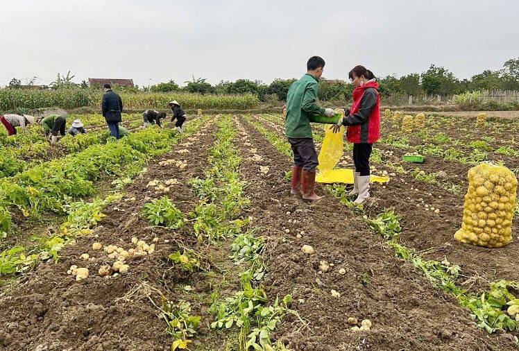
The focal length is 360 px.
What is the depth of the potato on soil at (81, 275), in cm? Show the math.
Opposite edges: (71, 274), (89, 274)
Actual size ~ 14.9 cm
Apparent size = 89 - 71 = 18 px
Distance from the camera = focal length * actual size / apparent size = 360 * 14.9 / 18 = 298.0 cm
